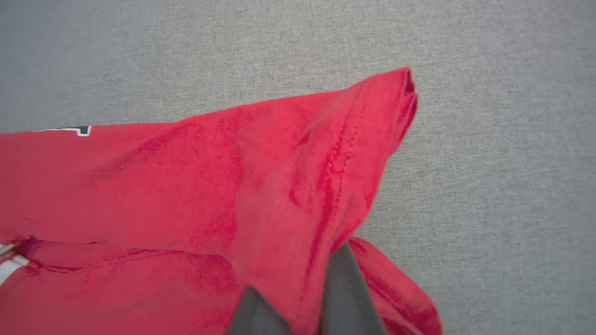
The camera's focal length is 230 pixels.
What distance is point (140, 42) from the camera at, in m? A rough figure will do. 0.18 metres
Camera distance of point (224, 235), in m? A rough figure will do. 0.13 metres
Can you tell how far point (190, 290) is from the camera, in m? A rough figure will do. 0.13 metres
